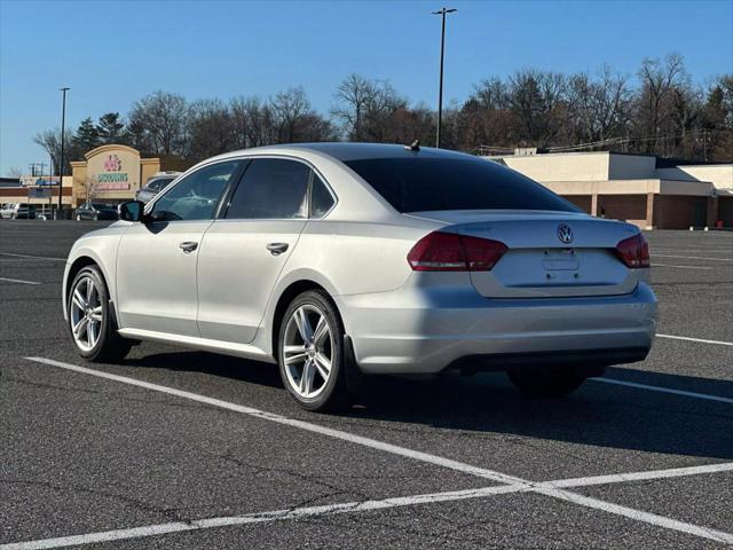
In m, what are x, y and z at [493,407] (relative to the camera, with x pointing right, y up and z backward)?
(0.80, -0.84, -6.93)

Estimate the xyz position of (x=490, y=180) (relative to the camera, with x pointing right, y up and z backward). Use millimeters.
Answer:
(793, 603, -7004)

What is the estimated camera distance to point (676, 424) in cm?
642

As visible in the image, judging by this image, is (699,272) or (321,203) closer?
(321,203)

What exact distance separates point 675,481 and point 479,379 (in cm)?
307

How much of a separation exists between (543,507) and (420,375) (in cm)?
160

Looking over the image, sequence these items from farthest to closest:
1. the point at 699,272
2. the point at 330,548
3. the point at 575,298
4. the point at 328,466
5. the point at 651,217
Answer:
the point at 651,217 > the point at 699,272 > the point at 575,298 > the point at 328,466 > the point at 330,548

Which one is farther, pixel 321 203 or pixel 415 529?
pixel 321 203

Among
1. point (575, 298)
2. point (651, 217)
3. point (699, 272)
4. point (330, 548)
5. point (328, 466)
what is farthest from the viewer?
point (651, 217)

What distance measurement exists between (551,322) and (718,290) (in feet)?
37.7

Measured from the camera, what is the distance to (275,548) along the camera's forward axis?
397cm

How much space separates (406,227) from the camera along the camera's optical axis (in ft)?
20.0

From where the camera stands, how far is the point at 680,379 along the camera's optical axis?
805 centimetres

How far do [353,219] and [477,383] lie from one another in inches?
78.7

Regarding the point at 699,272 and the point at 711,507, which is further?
the point at 699,272

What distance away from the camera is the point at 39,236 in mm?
36812

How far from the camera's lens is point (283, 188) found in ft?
23.5

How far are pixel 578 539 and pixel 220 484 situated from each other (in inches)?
64.6

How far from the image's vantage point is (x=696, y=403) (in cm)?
707

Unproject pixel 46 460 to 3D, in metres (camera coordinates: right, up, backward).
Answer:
(-1.55, -0.89, -5.30)

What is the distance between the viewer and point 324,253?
6.42 m

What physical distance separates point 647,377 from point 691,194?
2905 inches

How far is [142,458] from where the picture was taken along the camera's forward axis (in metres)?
5.34
